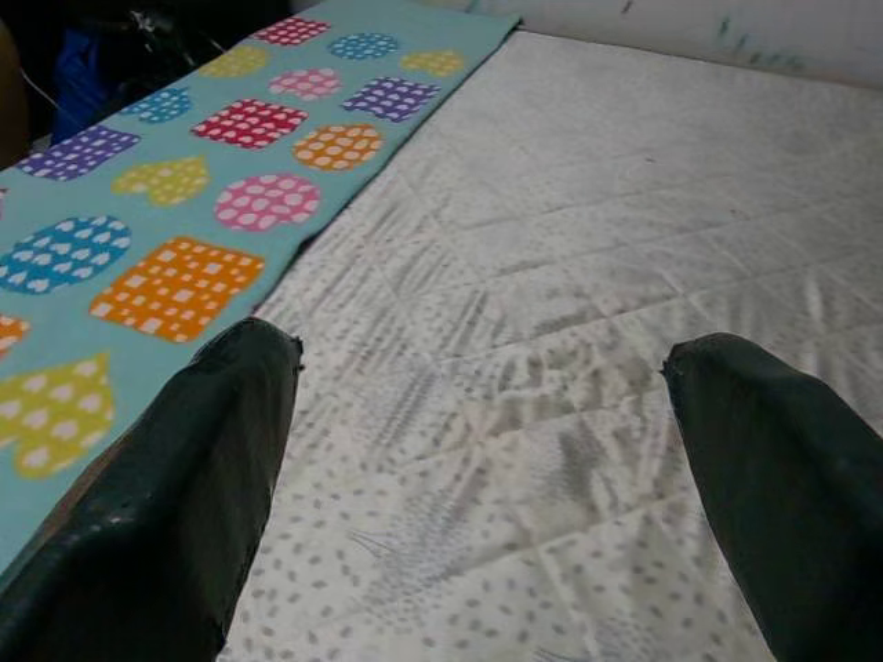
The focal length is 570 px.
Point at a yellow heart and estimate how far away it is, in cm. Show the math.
Location: (170, 182)
Edge pixels: (114, 190), (208, 177)
Apparent span = √((208 - 114)² + (190 - 177)²) = 95 px
True span ≈ 11.6 cm
Depth = focal length × true span / apparent span = 570 × 11.6 / 95 = 69.6 cm
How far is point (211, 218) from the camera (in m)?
0.68
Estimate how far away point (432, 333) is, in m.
0.55
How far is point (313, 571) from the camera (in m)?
0.39
